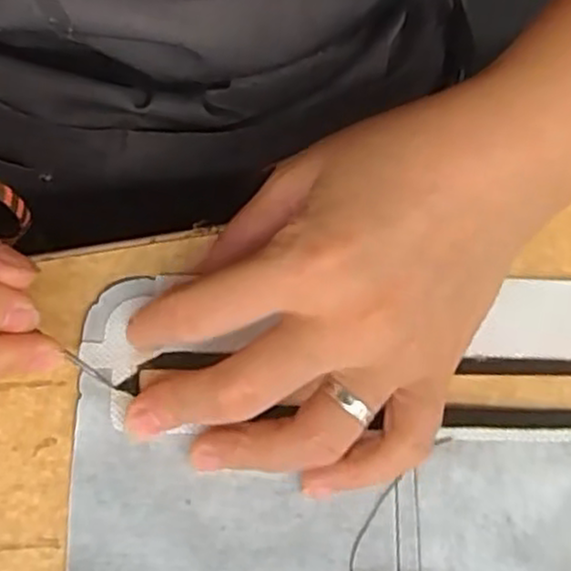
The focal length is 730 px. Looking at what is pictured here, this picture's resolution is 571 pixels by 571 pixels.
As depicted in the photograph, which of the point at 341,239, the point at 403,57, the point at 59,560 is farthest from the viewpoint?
the point at 403,57

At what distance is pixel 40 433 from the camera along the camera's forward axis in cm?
23.3

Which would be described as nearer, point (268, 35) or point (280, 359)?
point (280, 359)

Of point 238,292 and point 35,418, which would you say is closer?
point 238,292

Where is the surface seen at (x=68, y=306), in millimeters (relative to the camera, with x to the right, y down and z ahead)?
(-73, 7, 241)

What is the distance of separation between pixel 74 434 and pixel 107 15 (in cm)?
13.7

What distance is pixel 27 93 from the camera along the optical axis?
1.035 ft

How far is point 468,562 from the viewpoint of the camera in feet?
0.773

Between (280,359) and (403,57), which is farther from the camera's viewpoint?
(403,57)

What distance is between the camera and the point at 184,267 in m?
0.248

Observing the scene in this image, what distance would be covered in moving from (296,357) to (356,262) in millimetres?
31

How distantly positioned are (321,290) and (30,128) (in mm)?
189

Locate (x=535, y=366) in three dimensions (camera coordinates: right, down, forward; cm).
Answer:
(8.2, 2.6, 25.2)

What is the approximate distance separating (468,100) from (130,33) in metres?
0.111

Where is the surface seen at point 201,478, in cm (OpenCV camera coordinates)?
(-2.7, 6.1, 23.5)

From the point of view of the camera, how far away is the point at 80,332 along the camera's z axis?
0.784 feet

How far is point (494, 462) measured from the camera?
0.786ft

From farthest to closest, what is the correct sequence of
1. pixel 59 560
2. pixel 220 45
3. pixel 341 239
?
pixel 220 45 → pixel 59 560 → pixel 341 239

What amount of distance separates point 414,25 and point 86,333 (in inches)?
9.10

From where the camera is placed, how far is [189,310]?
20.4 centimetres

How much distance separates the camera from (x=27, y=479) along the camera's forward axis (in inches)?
9.08

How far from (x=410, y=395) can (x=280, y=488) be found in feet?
0.173

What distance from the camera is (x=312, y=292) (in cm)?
19.9
